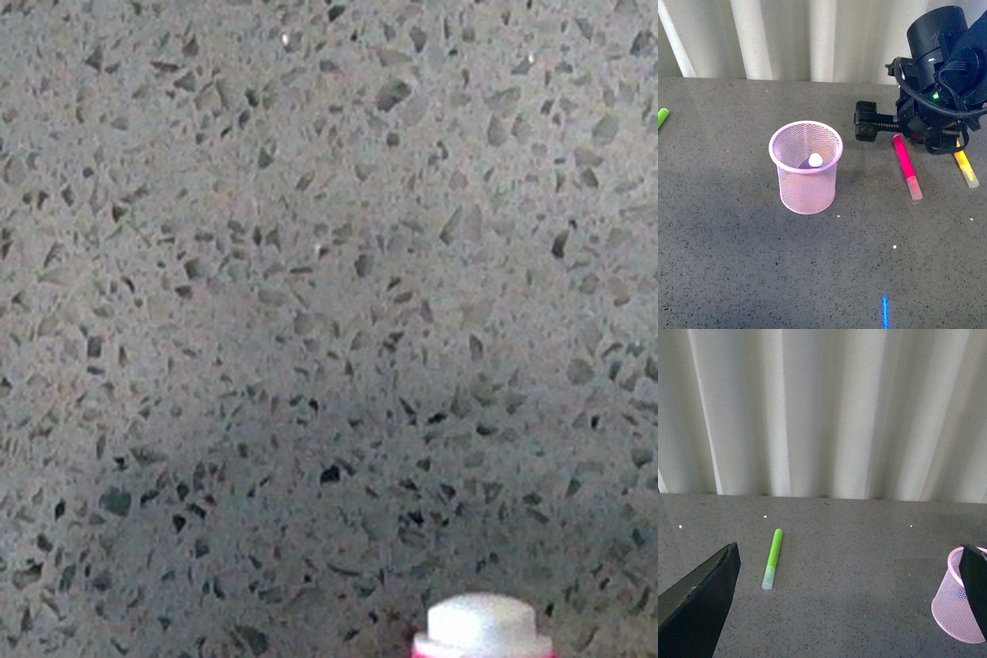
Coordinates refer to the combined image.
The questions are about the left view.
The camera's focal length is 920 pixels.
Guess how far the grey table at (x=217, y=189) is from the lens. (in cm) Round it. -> Roughly 11 centimetres
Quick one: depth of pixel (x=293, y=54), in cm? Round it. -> Roughly 11 centimetres
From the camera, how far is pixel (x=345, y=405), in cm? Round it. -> Roughly 11 centimetres
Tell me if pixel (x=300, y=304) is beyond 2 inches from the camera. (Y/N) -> Y
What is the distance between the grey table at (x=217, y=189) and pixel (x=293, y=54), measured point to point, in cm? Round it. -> Roughly 2 centimetres
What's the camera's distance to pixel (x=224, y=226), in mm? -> Roughly 110 millimetres
